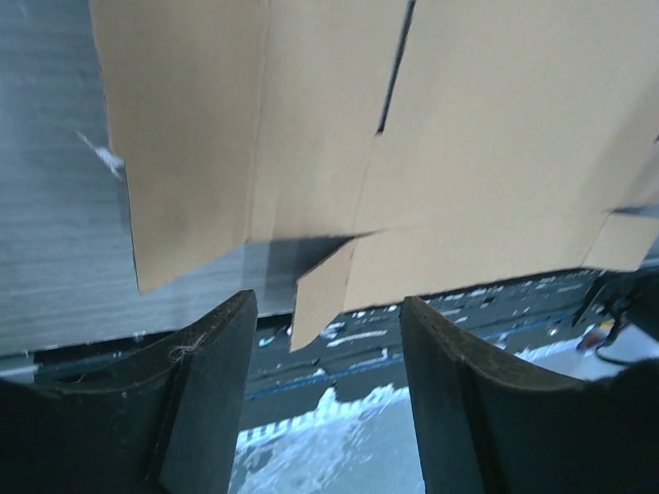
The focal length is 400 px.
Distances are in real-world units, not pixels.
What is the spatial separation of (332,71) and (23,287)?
0.163m

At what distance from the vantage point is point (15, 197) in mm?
151

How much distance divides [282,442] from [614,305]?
0.388 metres

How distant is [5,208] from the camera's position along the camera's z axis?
15.2 centimetres

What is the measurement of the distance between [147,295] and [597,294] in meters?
0.432

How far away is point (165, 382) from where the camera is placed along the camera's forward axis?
7.0 cm

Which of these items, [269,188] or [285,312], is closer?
[269,188]

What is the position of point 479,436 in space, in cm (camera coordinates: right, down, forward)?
(2.6, 3.2, 6.9)

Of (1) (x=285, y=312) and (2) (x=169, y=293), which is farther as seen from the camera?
(1) (x=285, y=312)

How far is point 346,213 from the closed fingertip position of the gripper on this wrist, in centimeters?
8.3

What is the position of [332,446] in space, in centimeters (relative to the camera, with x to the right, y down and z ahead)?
(0.2, 18.3, 37.3)

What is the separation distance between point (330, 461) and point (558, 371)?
1.091ft

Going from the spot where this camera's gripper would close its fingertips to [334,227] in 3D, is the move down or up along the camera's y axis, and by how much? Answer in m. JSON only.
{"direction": "up", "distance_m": 0.029}

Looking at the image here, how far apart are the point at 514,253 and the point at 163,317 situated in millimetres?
259

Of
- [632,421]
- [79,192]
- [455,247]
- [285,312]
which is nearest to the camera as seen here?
[632,421]

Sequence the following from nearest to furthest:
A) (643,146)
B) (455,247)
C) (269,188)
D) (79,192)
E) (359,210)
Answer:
(79,192) < (269,188) < (359,210) < (455,247) < (643,146)

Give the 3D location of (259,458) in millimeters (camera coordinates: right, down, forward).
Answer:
(-58, 173, 332)

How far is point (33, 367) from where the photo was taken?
0.652 feet

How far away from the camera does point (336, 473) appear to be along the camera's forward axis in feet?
1.358

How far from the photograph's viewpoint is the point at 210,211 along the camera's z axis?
0.188 meters

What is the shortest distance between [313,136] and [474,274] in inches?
7.30

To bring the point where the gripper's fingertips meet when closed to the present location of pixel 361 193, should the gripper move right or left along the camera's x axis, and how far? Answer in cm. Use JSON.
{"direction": "right", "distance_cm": 2.0}

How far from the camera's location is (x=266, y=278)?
0.227m

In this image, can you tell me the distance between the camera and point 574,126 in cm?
26.0

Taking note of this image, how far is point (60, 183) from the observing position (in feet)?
0.509

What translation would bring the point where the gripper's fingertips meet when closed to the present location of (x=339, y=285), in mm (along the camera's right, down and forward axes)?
(8, 5, 94)

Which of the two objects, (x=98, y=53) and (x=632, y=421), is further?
(x=98, y=53)
